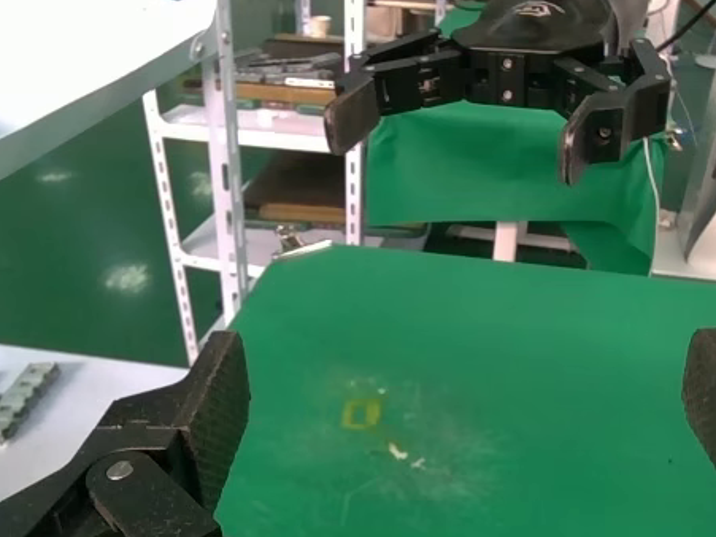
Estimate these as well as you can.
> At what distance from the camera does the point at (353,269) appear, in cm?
Approximately 72.4 cm.
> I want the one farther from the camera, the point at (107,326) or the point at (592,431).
The point at (107,326).
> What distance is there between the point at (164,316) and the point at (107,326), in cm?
Approximately 15.3 cm.
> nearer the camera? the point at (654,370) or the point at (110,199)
The point at (654,370).
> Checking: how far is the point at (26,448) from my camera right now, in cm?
Approximately 61.4 cm.
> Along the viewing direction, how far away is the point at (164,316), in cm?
Approximately 202.6 cm.
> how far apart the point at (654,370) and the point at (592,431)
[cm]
Approximately 10.8 cm.
